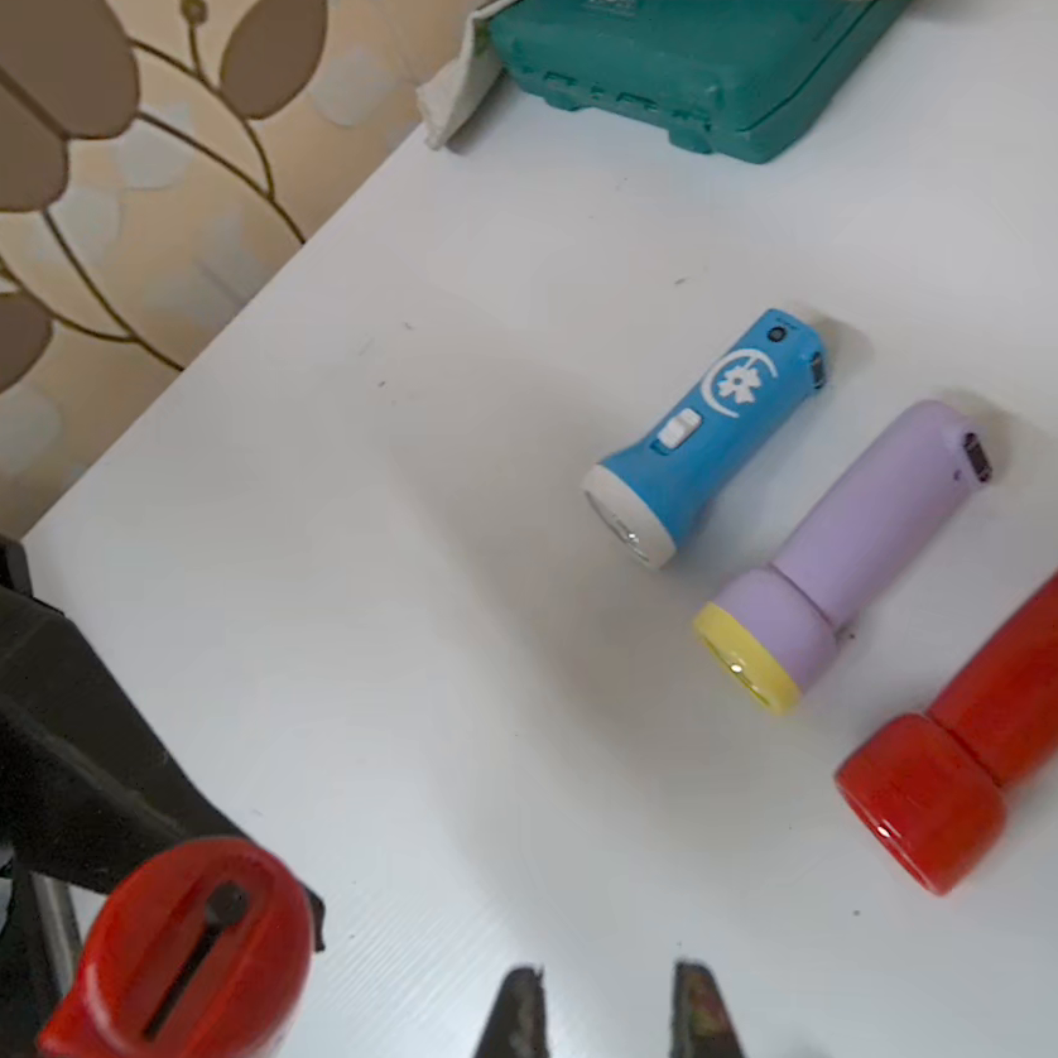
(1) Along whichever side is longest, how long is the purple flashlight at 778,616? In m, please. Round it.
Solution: Roughly 0.12 metres at its longest.
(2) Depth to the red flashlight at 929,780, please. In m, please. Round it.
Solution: 0.25 metres from the camera.
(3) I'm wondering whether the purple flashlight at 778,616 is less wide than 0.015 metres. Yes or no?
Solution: No
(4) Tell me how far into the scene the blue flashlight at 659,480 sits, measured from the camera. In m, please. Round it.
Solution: I'd estimate 0.34 metres.
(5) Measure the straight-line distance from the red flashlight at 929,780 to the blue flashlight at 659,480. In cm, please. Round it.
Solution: I get 15 centimetres.
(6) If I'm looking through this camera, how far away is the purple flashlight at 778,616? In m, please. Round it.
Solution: The camera is 0.29 metres from the purple flashlight at 778,616.
